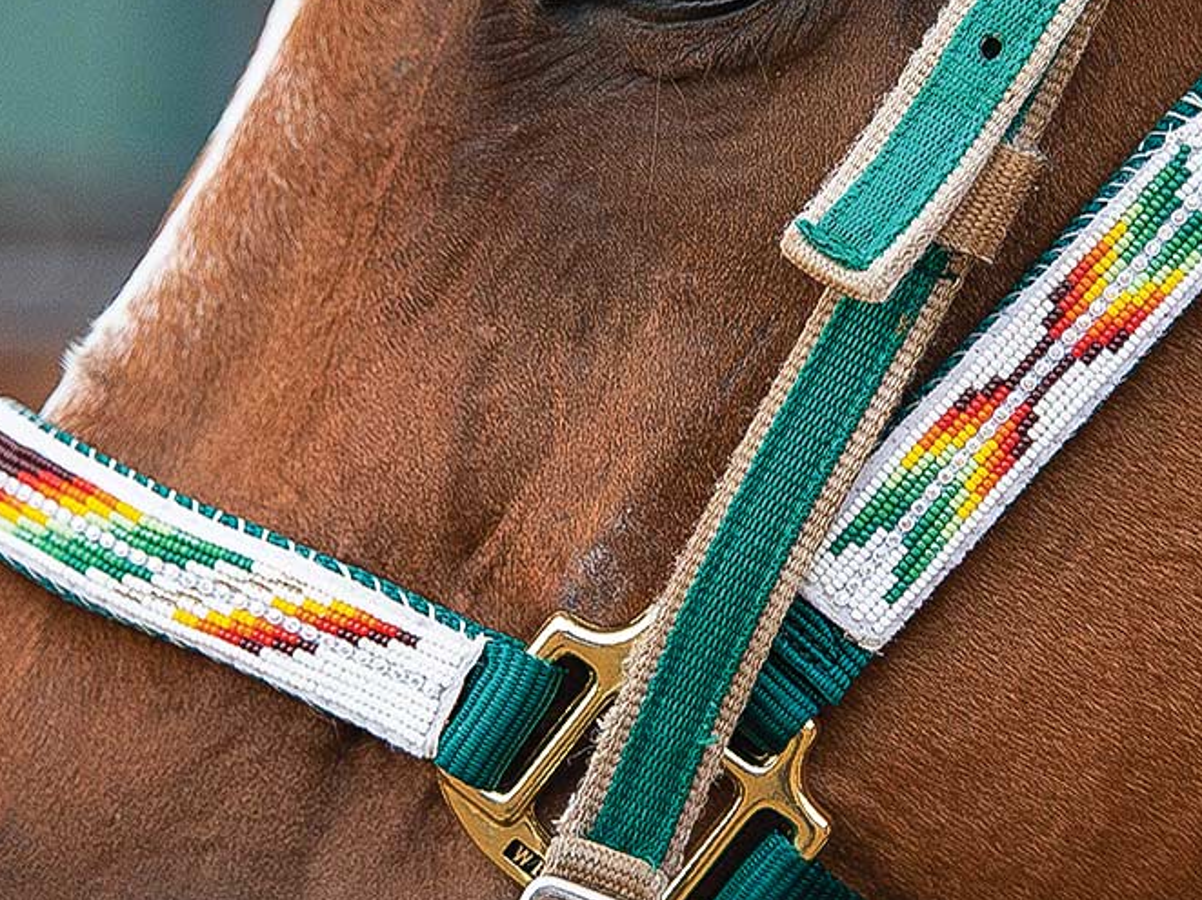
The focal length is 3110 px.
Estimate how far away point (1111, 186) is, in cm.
50.2
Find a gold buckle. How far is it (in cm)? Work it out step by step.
Position in the image: (531, 837)
Edge pixels: (439, 777), (826, 837)
Apparent span = √((826 − 439)² + (837 − 777)²) = 392 px
True span ≈ 6.4 cm
Depth = focal length × true span / apparent span = 3110 × 6.4 / 392 = 50.8 cm
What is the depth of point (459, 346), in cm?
51.6
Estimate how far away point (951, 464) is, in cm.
50.1
